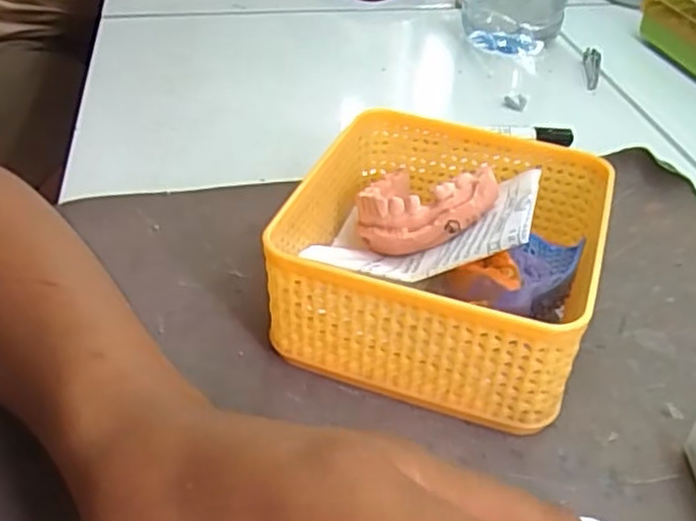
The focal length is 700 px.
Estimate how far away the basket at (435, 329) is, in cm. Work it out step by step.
Endpoints: (265, 228), (593, 315)
Actual span ~ 15.6 cm
Span in pixels = sqrt((593 - 265)**2 + (315 - 228)**2) = 339 px
Distance = focal length * actual span / span in pixels = 700 * 15.6 / 339 = 32.2 cm
